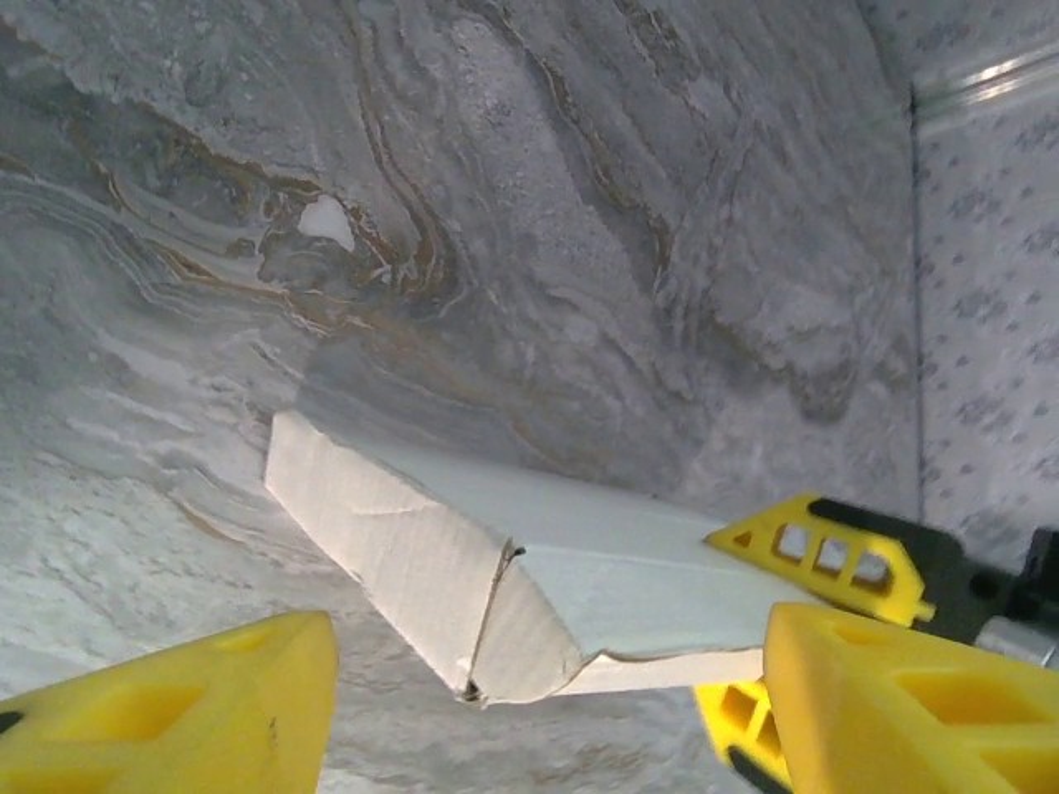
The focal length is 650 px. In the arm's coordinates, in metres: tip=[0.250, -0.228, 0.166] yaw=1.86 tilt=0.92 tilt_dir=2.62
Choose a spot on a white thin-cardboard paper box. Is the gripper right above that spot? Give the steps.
White thin-cardboard paper box: at (535, 586)
Going straight down, the gripper lands at: (213, 556)
Error right in the image ≈ 0.010 m
Error up in the image ≈ 0.005 m, ignoring height (the point only appears below the landing spot because of the viewpoint)
Image right, in the arm's axes = (cos(yaw), sin(yaw)) = (cos(1.86), sin(1.86)) = (-0.285, 0.958)
Image up, in the arm's axes = (-sin(yaw), cos(yaw)) = (-0.958, -0.285)
Move = error right * image right + error up * image up = 0.010 * (-0.285, 0.958) + 0.005 * (-0.958, -0.285) = (-0.008, 0.008) m
Goal = tip + move = (0.250, -0.228) + (-0.008, 0.008) = (0.242, -0.220) m
Length of the move = sqrt((-0.008)^2 + 0.008^2) = 0.011 m
Lined up (within 0.02 m)? 0.011 < 0.02, so yes
